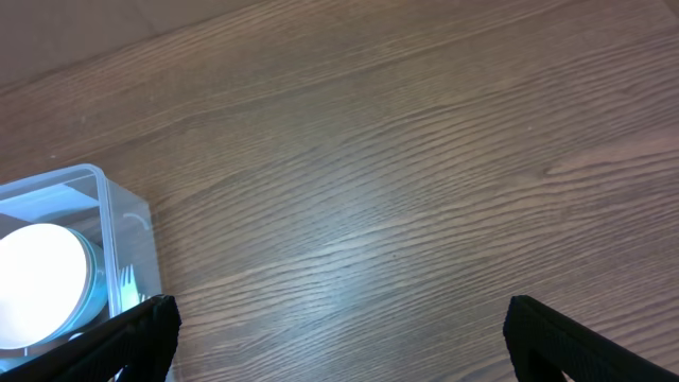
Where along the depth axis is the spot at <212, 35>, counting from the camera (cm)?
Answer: 50.0
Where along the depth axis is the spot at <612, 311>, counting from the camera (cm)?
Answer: 34.7
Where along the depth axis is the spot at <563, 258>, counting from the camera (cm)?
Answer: 36.6
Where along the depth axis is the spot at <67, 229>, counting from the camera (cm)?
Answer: 35.4
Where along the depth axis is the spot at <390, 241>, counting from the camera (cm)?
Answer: 38.8
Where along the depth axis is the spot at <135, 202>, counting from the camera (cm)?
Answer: 39.4
